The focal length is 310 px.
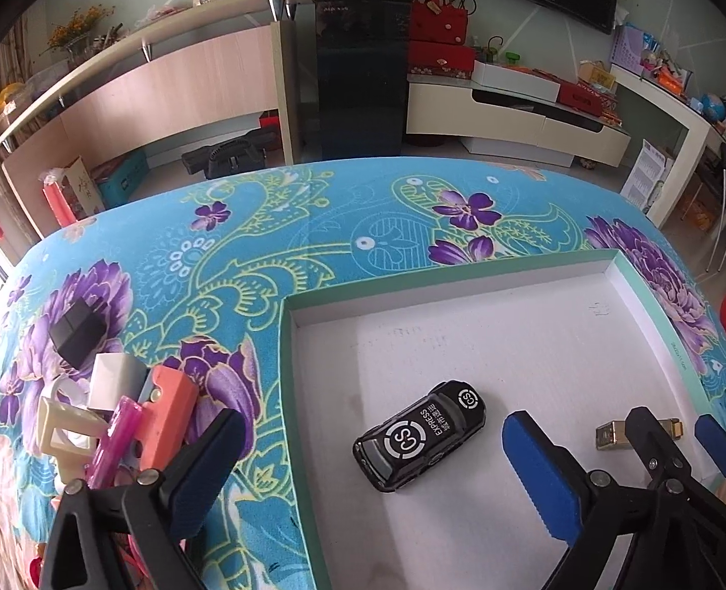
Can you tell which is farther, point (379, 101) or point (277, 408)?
point (379, 101)

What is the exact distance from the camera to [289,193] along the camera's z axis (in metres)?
0.284

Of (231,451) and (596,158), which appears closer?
(231,451)

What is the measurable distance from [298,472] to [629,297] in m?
0.293

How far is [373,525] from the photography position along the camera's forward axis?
0.121 m

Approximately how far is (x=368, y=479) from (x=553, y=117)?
1569 mm

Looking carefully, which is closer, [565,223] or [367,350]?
[367,350]

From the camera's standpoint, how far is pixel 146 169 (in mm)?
1272

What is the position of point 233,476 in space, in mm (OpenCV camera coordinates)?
(-73, 98, 139)

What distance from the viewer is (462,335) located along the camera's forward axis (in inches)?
7.53

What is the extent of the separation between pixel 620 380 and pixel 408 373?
0.163 m

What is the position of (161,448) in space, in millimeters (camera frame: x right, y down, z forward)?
(-115, 83, 131)

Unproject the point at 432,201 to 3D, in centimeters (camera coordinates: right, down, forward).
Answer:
(6.4, -8.8, 27.7)

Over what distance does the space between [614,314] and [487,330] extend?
0.132m

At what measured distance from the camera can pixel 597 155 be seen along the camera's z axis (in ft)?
3.895

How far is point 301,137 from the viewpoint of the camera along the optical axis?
3.798ft

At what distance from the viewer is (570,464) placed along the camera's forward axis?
0.063 metres

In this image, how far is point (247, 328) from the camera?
0.654ft

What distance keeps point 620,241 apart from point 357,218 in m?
0.294

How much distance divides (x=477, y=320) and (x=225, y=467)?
0.568 feet

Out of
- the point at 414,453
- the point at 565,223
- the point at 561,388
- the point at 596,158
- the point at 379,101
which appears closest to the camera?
the point at 414,453

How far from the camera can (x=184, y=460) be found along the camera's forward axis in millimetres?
69

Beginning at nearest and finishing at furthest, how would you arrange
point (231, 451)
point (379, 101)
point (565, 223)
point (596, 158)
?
1. point (231, 451)
2. point (565, 223)
3. point (379, 101)
4. point (596, 158)
